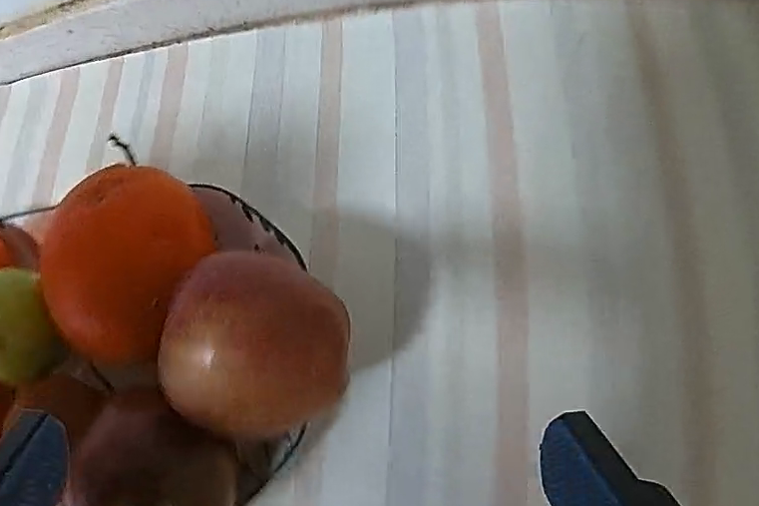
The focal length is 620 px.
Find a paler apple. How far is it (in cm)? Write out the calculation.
Pixel: (252, 340)
Endpoints: (162, 334), (348, 363)
Size in pixels = √((348 - 162)² + (363 - 334)²) = 188 px
Physical size ≈ 6.2 cm
Distance from the camera = focal length · physical size / size in pixels = 620 · 6.2 / 188 = 20.4 cm
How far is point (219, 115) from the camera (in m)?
0.33
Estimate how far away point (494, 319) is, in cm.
25.4
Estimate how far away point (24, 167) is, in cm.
36.8
